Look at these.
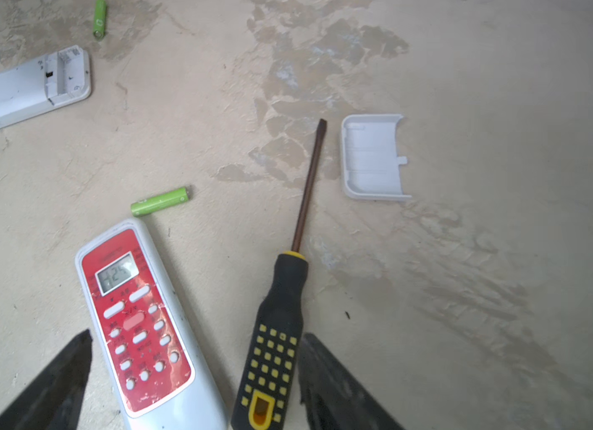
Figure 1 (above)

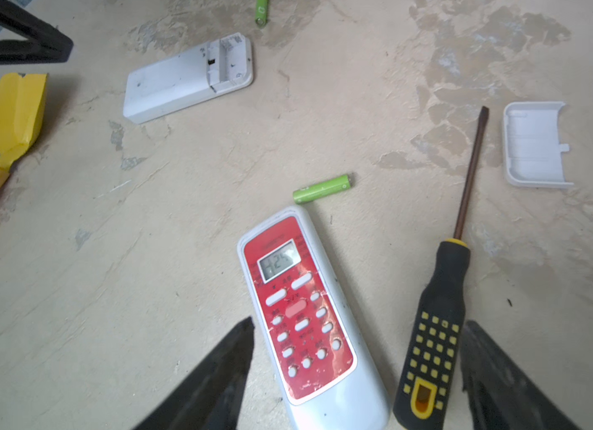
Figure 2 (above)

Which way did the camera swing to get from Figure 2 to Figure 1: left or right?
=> right
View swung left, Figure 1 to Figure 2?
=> yes
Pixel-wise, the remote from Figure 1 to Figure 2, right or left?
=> right
